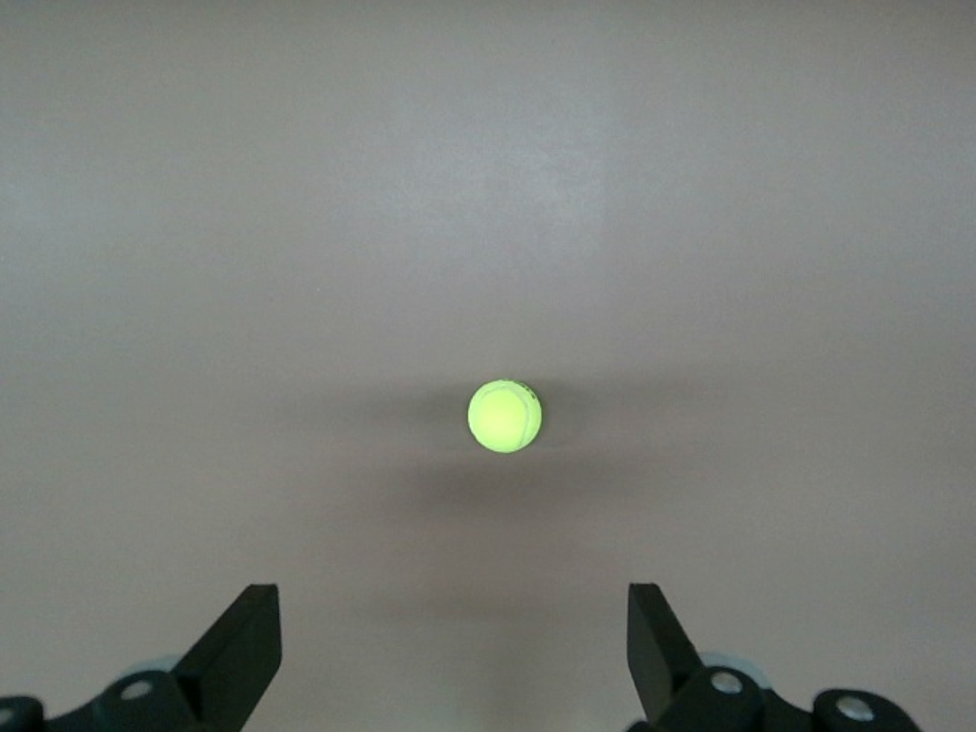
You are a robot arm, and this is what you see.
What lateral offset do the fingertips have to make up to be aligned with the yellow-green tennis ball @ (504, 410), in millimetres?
right: 19 mm
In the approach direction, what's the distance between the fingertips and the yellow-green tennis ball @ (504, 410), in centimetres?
32 cm
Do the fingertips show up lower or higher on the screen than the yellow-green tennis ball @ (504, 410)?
lower
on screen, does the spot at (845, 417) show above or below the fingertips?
above
